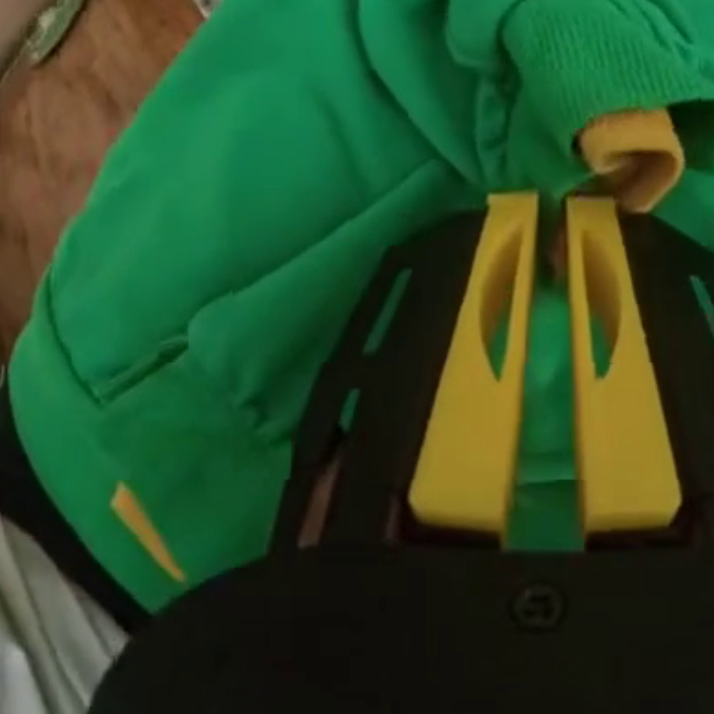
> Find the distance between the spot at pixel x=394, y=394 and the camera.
~8.0 centimeters.
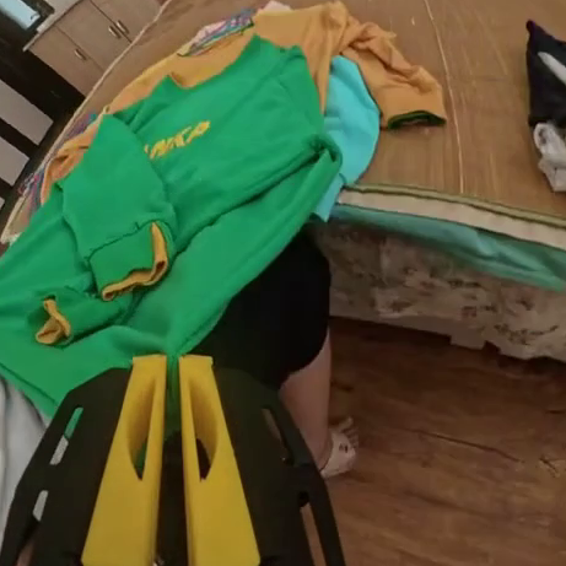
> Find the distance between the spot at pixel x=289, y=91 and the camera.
~48.5 centimeters.
